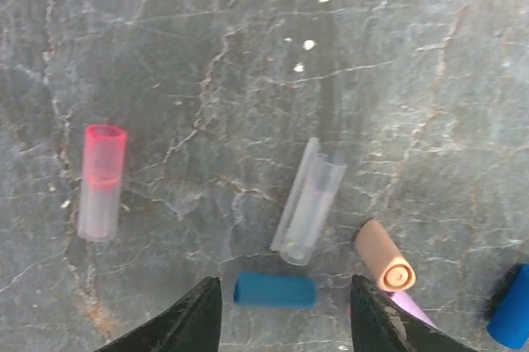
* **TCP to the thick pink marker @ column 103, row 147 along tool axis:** 2.4 cm.
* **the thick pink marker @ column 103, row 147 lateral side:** Left.
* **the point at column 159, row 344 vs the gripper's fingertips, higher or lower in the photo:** Lower.
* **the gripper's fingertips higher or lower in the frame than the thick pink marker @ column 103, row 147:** Lower.
